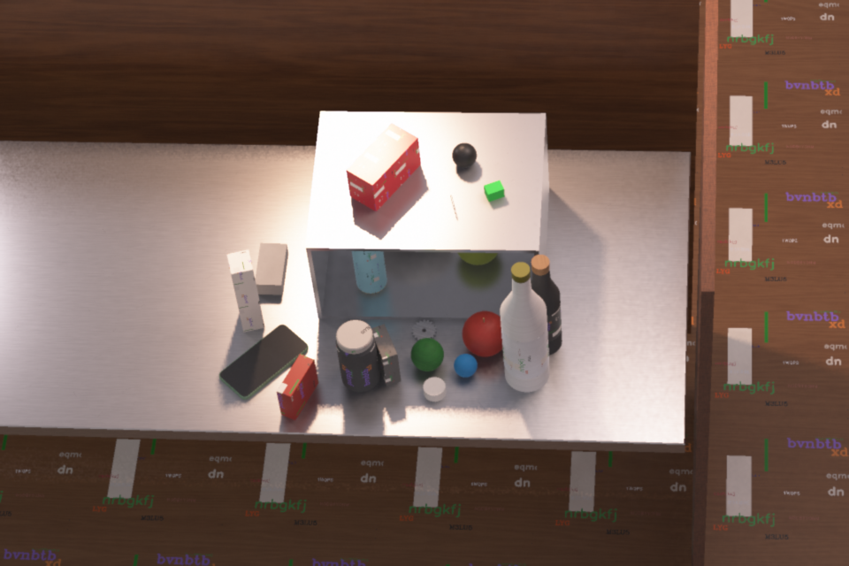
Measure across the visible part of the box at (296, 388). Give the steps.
True size ≈ 10.6 cm
Endpoints: (281, 413), (314, 360)
Apparent size = √((314 − 281)² + (413 − 360)²) = 62 px
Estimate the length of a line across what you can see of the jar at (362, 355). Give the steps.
True size ≈ 6.5 cm
Endpoints: (338, 359), (376, 353)
Apparent size = √((376 − 338)² + (359 − 353)²) = 38 px
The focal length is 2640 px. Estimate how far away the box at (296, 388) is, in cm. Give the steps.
Distance = focal length × true size / apparent size = 2640 × 10.6 / 62 = 451.4 cm
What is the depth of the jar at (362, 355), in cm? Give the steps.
Distance = focal length × true size / apparent size = 2640 × 6.5 / 38 = 451.6 cm
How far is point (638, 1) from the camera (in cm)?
463.2
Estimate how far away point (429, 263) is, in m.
4.61
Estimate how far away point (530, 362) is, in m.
4.38
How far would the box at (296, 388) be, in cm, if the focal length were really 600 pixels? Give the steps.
Distance = focal length × true size / apparent size = 600 × 10.6 / 62 = 102.6 cm
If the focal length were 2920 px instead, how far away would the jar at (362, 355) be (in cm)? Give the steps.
Distance = focal length × true size / apparent size = 2920 × 6.5 / 38 = 499.5 cm
